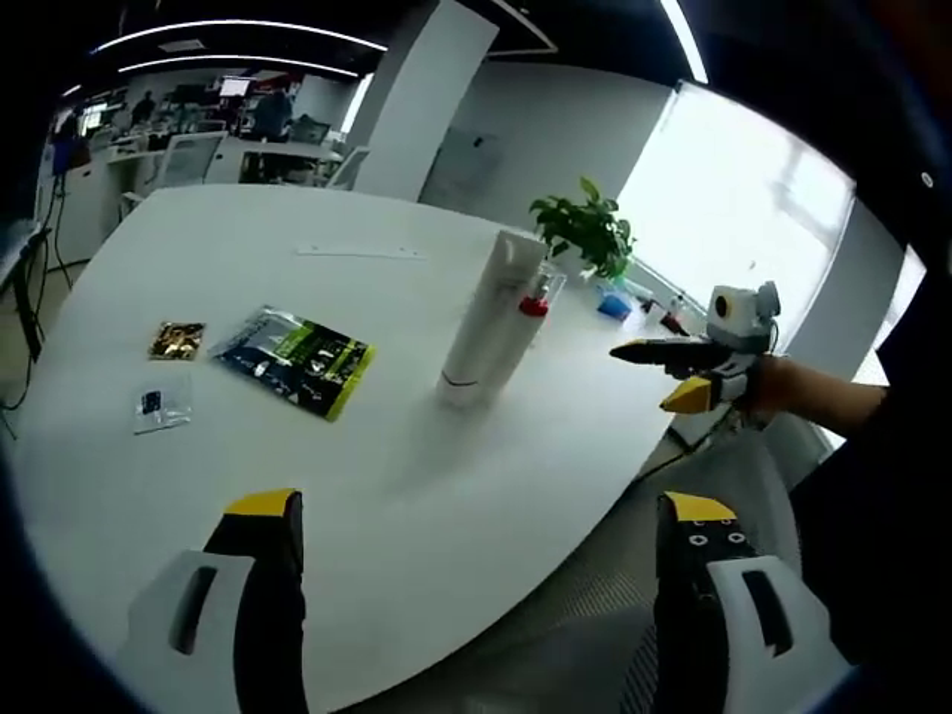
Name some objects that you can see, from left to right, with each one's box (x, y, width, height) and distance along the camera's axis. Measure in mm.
- black green snack packet: [211, 306, 164, 115], 284 mm
- gray mesh chair: [290, 115, 42, 31], 2523 mm
- white ruler: [296, 244, 131, 16], 503 mm
- gray mesh chair: [326, 146, 44, 44], 1602 mm
- white cylindrical bottle: [437, 231, 110, 177], 246 mm
- green potted plant: [530, 177, 105, 103], 945 mm
- blue object: [598, 293, 34, 28], 906 mm

